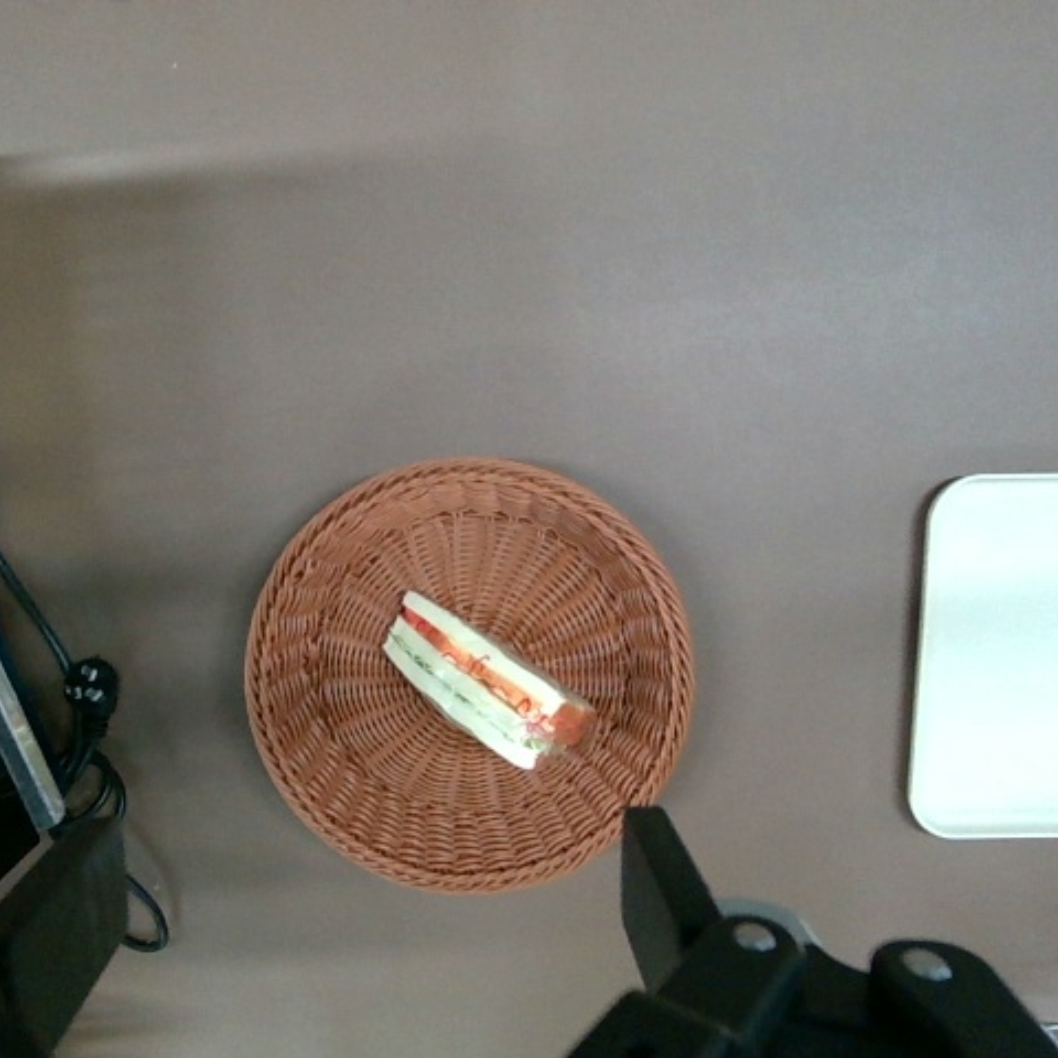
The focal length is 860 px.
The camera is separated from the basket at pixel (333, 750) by 0.603 m.
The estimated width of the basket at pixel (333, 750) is 0.293 m.
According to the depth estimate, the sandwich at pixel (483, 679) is 0.535 m from the camera.
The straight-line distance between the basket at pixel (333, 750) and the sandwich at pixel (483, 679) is 0.140 m.
